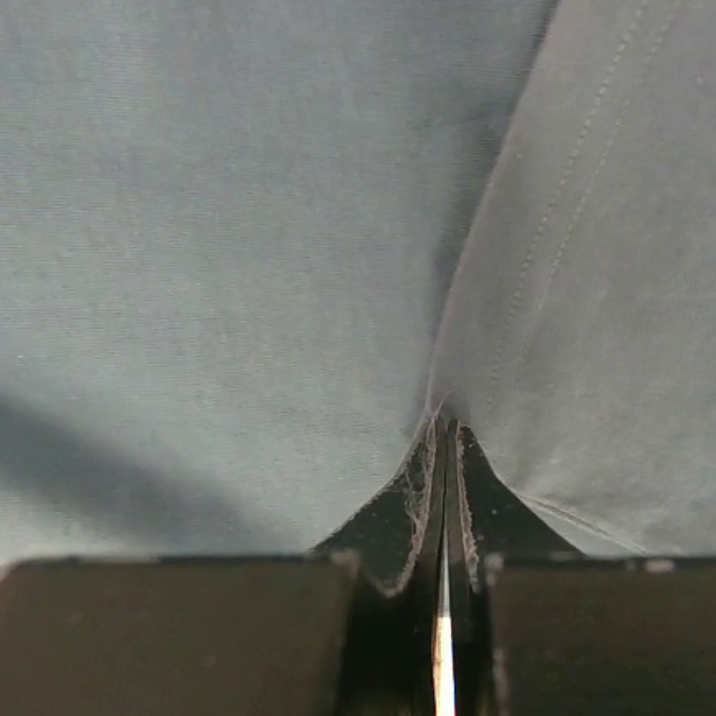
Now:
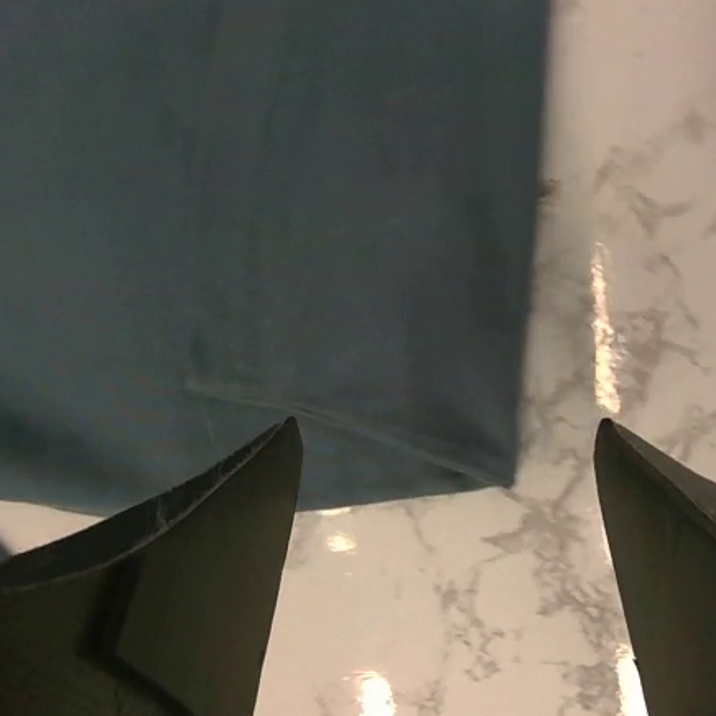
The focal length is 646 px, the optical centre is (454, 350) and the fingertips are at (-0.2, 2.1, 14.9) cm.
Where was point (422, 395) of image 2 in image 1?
out of view
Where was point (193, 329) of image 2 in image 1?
[439, 380]
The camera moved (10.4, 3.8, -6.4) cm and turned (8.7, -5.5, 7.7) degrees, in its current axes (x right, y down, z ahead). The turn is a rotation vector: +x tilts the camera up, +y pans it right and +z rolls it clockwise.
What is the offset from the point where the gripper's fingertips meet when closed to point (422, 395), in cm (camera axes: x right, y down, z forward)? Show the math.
Match in image 1: out of view, so can't triangulate
Estimated depth: about 21.6 cm
Right of the camera = (x - centre x) * depth / focal length = (422 - 454) * 21.6 / 646 = -1.1 cm
Down from the camera = (y - centre y) * depth / focal length = (395 - 350) * 21.6 / 646 = 1.5 cm
Offset = (right, down, depth) - fingertips = (-1.1, 1.5, 21.6) - (-0.2, 2.1, 14.9) = (-0.9, -0.6, 6.7) cm
Between the fingers? no
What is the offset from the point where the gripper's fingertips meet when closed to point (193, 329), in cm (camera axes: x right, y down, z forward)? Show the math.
Match in image 1: (439, 380)
Lens distortion: small
Corrected for the turn = (439, 380) rotated by (-8.7, 5.5, -7.7) degrees = (512, 477)
Shift in x = 512 - 193 = 319 px
Pixels from centre = 512 - 454 = 58 px
Depth = (focal length * move right - pixels from centre * move ahead) / shift = (646 * 10.4 - 58 * (-6.4)) / 319 = (6718.4 - (-371.2)) / 319 = 7089.6 / 319 = 22.2 cm
Right of the camera = (x - centre x) * depth / focal length = (193 - 454) * 22.2 / 646 = -9.0 cm
Down from the camera = (y - centre y) * depth / focal length = (329 - 350) * 22.2 / 646 = -0.7 cm
Offset = (right, down, depth) - fingertips = (-9.0, -0.7, 22.2) - (-0.2, 2.1, 14.9) = (-8.8, -2.8, 7.3) cm
Between the fingers? no
